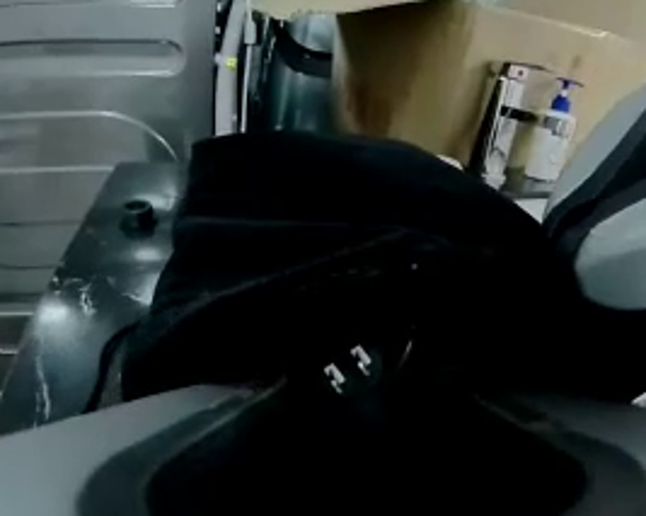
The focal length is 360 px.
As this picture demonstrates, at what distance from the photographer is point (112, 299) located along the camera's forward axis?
0.662ft

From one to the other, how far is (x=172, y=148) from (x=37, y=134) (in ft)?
0.664

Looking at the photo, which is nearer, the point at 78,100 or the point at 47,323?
the point at 47,323

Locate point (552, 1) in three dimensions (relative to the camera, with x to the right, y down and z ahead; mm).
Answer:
(637, -706, 744)

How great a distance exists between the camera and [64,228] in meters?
0.532

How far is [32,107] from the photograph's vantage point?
16.73 inches

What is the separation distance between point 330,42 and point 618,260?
1452 mm

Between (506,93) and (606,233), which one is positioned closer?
(606,233)

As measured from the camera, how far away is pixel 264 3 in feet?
1.641

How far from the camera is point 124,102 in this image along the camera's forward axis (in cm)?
46.4

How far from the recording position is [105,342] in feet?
0.569

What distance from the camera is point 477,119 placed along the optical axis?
0.506 m

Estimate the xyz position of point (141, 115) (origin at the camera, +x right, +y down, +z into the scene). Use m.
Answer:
(-0.266, -0.197, 0.480)

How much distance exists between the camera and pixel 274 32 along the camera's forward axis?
55.34 inches

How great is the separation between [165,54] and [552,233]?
1.744 feet

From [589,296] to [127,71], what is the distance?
56.4 centimetres

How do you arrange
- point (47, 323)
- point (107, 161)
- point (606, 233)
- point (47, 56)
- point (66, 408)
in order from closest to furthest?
1. point (606, 233)
2. point (66, 408)
3. point (47, 323)
4. point (47, 56)
5. point (107, 161)
